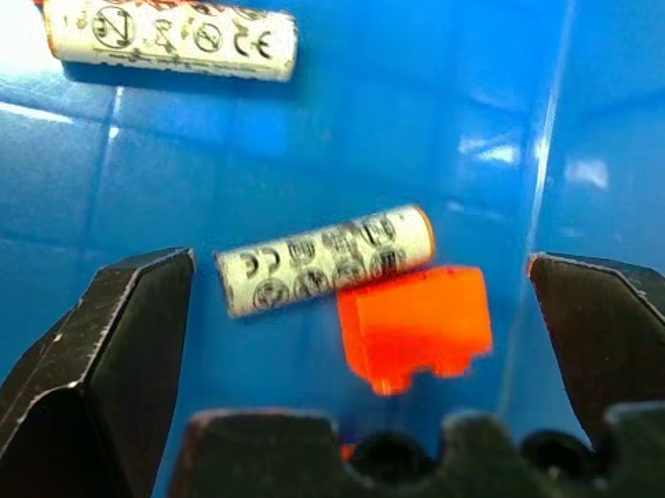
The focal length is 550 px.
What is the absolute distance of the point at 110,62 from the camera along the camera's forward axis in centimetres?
10.4

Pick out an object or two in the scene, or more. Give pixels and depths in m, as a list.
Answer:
- small orange plastic building brick (419, 323): 0.113 m

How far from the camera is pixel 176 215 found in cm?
11.4

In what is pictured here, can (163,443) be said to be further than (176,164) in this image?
No

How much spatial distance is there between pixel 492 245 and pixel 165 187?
0.08 meters

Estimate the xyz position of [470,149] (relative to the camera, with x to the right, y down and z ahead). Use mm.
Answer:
(34, -25, 136)

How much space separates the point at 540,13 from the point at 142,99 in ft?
0.34

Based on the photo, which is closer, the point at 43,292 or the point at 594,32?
the point at 43,292

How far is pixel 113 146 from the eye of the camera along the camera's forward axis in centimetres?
11.0

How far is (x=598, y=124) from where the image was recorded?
128 mm

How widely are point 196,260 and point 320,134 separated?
0.131ft

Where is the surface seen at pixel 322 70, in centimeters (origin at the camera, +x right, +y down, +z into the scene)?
(-0.2, -4.1, 12.4)

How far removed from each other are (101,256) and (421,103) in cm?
8.1

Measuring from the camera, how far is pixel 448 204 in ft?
0.44

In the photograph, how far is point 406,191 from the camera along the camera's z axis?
5.16 inches

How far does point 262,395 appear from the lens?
0.12 metres

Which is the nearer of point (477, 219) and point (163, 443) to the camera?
point (163, 443)

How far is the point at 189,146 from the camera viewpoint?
0.12 meters
